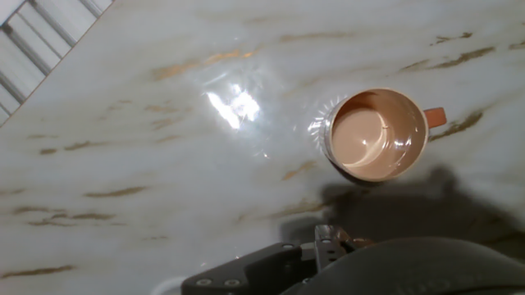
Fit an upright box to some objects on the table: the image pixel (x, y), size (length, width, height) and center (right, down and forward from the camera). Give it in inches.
orange mug: [374, 134], [3.6, 3.5, 4.0], [4.2, -0.7, 14.5] in

